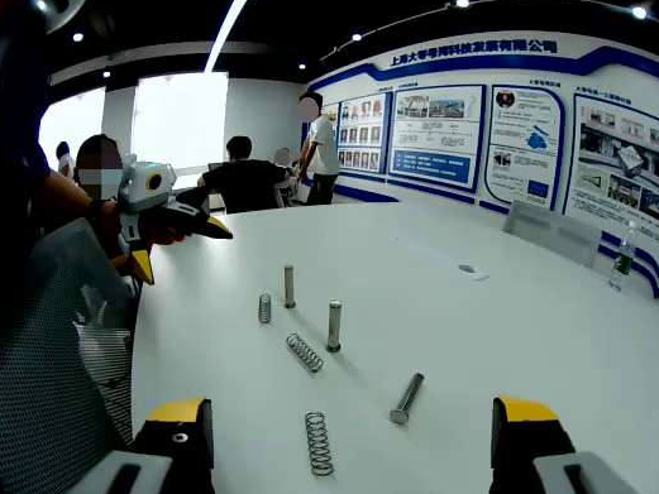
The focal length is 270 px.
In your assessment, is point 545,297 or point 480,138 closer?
point 545,297

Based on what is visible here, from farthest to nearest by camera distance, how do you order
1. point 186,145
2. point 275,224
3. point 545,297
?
point 186,145, point 275,224, point 545,297

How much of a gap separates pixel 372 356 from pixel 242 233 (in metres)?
0.518

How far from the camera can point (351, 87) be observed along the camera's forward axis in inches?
130.75

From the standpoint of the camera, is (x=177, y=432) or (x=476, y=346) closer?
(x=177, y=432)

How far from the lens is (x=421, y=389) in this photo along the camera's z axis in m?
0.215

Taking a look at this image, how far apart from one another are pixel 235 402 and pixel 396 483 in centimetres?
14.8

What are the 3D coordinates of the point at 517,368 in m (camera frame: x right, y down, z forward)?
(0.216, 0.135, 0.228)

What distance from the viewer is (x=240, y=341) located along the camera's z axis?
0.902 ft

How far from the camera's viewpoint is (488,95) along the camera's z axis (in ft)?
5.656

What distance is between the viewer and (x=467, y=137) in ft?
6.645

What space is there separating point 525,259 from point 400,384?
62.9 centimetres

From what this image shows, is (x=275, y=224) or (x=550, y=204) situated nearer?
(x=275, y=224)

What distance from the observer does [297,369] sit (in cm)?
24.1

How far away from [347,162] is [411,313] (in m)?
3.584

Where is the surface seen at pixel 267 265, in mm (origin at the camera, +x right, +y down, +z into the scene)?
(-114, 33, 481)

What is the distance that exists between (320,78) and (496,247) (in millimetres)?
4427

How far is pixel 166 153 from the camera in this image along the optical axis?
3584 millimetres

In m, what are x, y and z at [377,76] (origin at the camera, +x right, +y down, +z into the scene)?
(0.545, -2.182, 2.846)

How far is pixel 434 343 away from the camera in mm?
283

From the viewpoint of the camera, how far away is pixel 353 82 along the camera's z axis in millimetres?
3251

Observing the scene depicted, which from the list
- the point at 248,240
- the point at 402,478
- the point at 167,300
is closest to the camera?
the point at 402,478

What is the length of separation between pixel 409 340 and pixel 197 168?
14.965 ft
